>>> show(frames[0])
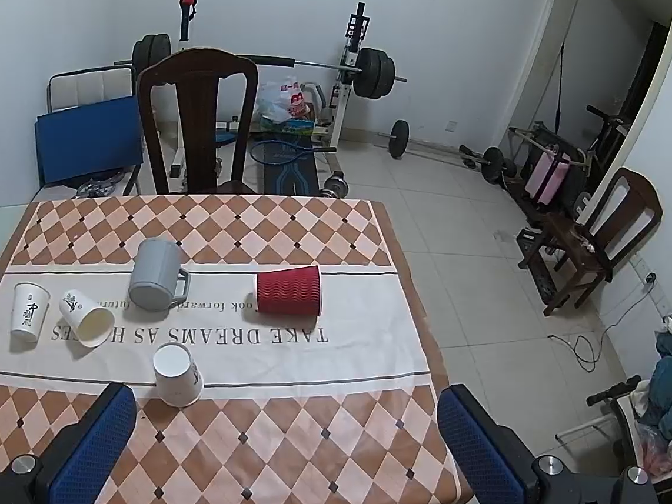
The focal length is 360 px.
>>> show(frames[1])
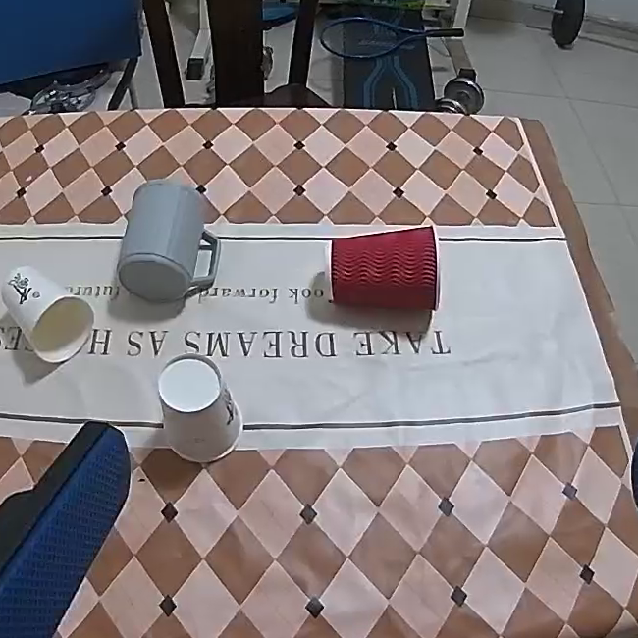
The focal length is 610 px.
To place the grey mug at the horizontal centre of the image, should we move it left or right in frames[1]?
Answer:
right
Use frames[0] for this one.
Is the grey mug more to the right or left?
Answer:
left
